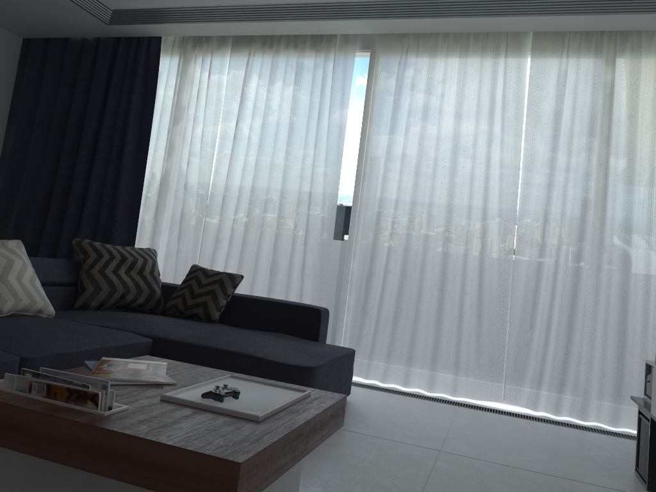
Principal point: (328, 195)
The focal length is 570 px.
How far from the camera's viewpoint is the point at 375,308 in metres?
4.05

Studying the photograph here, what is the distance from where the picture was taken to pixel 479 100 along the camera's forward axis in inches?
158

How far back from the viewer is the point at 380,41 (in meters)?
4.35

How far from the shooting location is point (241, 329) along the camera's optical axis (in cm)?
340

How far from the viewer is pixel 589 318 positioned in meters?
3.61

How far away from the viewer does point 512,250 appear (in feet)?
12.5

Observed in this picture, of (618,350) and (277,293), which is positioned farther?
(277,293)

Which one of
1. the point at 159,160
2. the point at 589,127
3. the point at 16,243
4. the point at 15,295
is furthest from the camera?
the point at 159,160

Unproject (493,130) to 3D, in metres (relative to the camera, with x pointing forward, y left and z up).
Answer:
(3.95, -1.15, 0.45)

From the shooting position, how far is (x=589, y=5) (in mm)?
3487

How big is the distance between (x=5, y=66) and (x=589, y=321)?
5.34 metres

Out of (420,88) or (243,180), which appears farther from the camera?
(243,180)

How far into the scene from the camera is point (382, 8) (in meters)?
3.87

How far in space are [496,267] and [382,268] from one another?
0.79m

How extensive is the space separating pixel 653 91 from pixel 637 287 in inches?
50.4

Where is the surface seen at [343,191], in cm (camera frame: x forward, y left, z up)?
(440, -12, 3)

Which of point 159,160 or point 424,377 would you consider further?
point 159,160

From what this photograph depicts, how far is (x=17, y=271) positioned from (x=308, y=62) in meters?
2.67

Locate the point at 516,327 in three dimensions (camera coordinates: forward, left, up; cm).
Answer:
(374, -124, -87)

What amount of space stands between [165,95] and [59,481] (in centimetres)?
396

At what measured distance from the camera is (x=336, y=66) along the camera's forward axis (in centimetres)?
447

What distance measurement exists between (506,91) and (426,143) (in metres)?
0.66

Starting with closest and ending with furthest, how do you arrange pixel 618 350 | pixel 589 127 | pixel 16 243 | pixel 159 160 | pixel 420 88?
1. pixel 16 243
2. pixel 618 350
3. pixel 589 127
4. pixel 420 88
5. pixel 159 160
